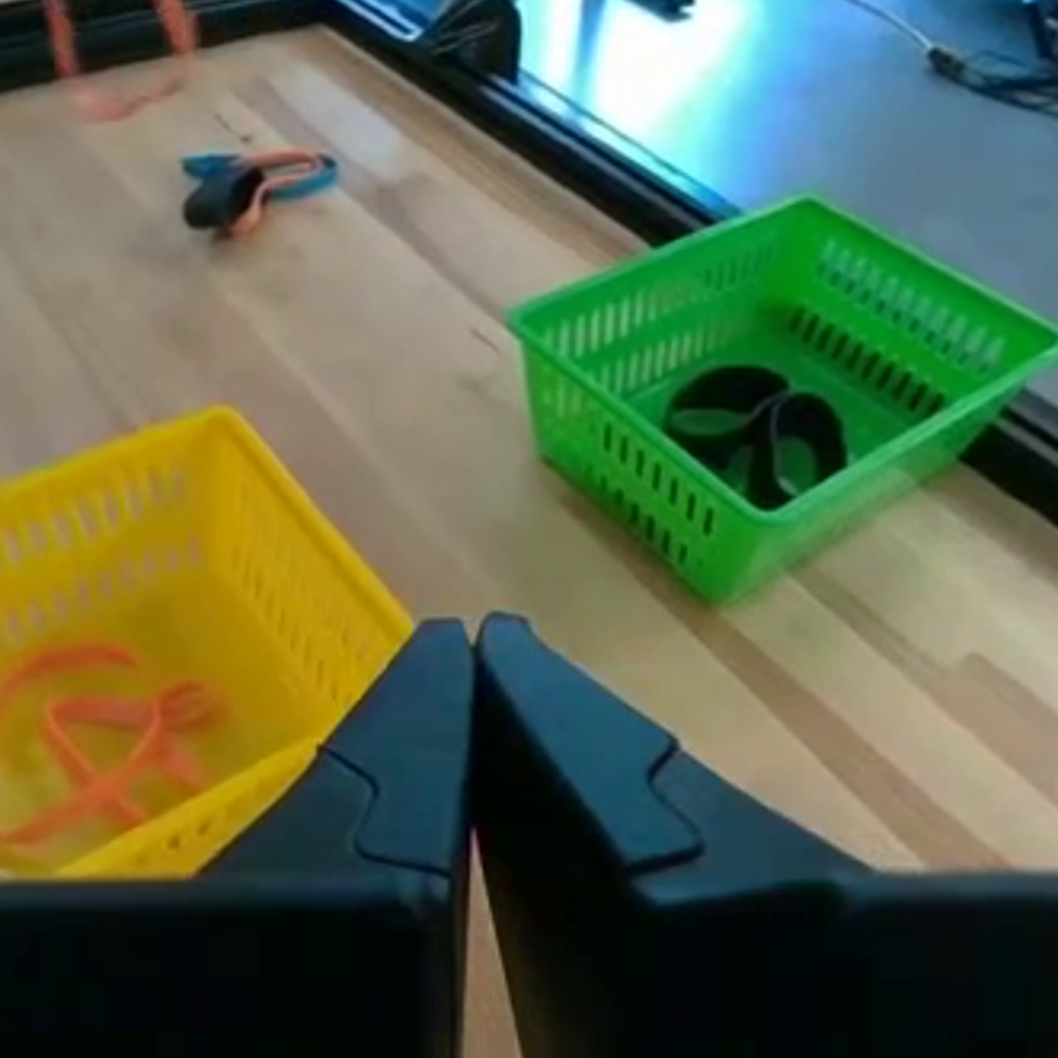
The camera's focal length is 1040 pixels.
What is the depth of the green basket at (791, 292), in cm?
37.5
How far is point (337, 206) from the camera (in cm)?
48.8
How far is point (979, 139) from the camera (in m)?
2.451
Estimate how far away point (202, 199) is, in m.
0.450
